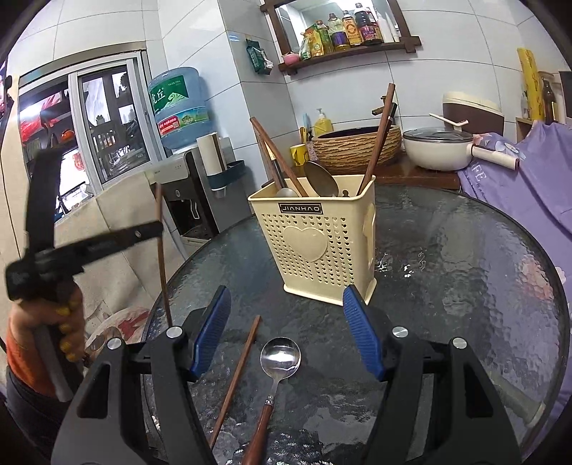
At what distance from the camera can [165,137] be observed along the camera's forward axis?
84.0cm

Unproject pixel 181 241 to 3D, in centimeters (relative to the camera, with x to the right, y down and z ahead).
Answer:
(-58.4, 6.1, 113.3)

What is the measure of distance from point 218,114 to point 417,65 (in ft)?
3.35

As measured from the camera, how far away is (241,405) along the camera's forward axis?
18.0 centimetres

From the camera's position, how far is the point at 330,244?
234 millimetres

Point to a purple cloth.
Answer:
(529, 186)

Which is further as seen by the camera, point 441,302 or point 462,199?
point 462,199

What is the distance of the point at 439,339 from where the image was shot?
183 mm

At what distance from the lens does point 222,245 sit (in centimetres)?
53.1

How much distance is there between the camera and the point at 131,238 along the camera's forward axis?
5.82 inches

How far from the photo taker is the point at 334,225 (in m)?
0.22

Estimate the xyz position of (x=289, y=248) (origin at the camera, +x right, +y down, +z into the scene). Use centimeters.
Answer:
(0.4, 2.2, 27.4)

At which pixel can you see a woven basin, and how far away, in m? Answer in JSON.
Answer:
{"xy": [358, 147], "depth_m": 0.702}

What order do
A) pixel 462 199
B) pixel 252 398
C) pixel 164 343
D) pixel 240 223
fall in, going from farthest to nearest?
pixel 240 223 > pixel 462 199 > pixel 252 398 > pixel 164 343

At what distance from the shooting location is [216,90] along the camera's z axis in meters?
0.86

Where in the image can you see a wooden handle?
(259, 434)

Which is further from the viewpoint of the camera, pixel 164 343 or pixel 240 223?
pixel 240 223

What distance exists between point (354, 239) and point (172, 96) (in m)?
0.97

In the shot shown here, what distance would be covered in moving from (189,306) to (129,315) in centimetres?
35.8

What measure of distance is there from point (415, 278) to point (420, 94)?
3.284 ft

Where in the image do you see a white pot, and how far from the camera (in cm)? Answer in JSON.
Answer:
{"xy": [438, 148], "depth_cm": 53.7}
